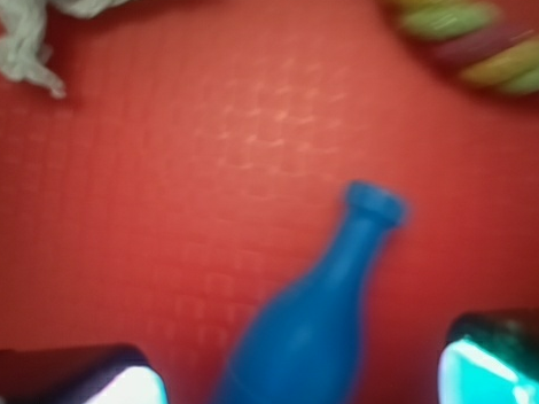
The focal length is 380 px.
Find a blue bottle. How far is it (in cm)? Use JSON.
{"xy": [282, 394], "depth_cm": 8.5}
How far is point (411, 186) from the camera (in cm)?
11.9
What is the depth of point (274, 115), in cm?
11.9
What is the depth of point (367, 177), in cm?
11.9
